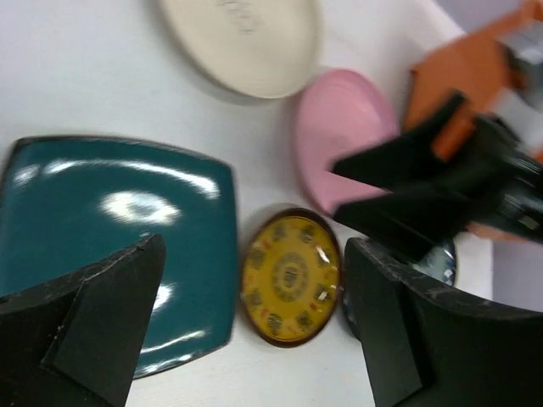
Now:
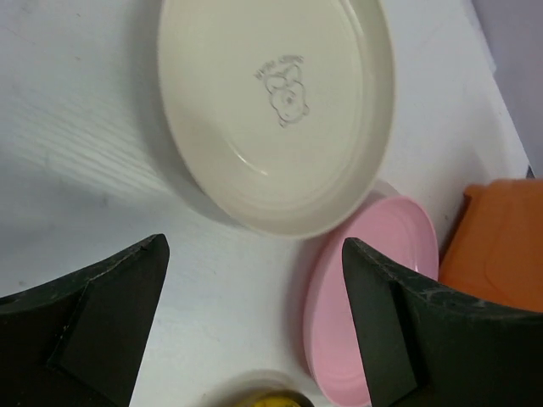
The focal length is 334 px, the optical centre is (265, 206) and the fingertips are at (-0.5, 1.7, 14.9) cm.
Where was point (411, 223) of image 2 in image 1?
[364, 93]
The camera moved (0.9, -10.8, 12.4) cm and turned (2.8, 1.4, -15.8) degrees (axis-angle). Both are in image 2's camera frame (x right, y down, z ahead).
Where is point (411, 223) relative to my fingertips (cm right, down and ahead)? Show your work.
Match in image 1: (364, 93)
Lens distortion: small
With the camera's turn undone = (364, 93) rotated by (-2.8, -1.4, 15.8) degrees = (378, 141)
Shift in y = 141 − 223 = -82 px
Pixels from centre = 141 − 206 = -65 px
Depth = (focal length × move down − pixels from centre × move ahead) ÷ shift = (334 × (-10.8) − (-65) × 12.4) ÷ (-82) = (-3607.2 − (-806)) ÷ (-82) = -2801.2 ÷ (-82) = 34.2 cm
Right of the camera = (x − centre x) × depth ÷ focal length = (411 − 265) × 34.2 ÷ 334 = 14.9 cm
Down from the camera = (y − centre y) × depth ÷ focal length = (223 − 206) × 34.2 ÷ 334 = 1.7 cm
Offset = (right, down, depth) − fingertips = (14.9, 1.7, 34.2) − (-0.5, 1.7, 14.9) = (15.4, 0.0, 19.3) cm
Would the fingertips close on that exact spot? no
